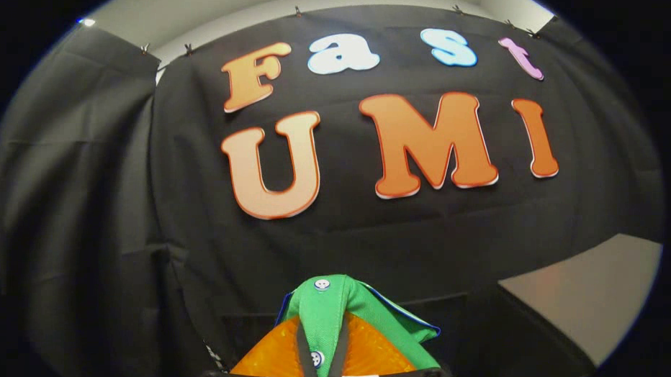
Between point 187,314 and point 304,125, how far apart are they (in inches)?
33.92

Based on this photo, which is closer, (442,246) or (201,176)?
(442,246)

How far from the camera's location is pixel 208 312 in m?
0.613

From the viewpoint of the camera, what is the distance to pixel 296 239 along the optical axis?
2.113ft

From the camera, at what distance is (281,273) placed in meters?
0.642

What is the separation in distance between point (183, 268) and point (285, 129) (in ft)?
2.143

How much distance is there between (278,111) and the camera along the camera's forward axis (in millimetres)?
690

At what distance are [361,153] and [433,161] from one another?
202 mm

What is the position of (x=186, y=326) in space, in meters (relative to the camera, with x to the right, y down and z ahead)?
(-0.543, 0.560, 0.561)

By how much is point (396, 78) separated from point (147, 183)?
99.2 cm

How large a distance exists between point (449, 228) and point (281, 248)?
490 millimetres

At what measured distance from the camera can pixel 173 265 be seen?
25.53 inches

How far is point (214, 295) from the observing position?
25.40 inches

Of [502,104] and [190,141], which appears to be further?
[190,141]

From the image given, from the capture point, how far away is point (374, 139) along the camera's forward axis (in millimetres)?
631

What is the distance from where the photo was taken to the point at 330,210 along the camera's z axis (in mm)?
634

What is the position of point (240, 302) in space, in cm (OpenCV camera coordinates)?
(-32.9, 44.5, 65.8)

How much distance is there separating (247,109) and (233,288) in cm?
70.6

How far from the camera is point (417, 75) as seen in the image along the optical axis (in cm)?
63.4

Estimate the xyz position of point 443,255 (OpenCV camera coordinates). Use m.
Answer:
(0.303, 0.206, 0.571)
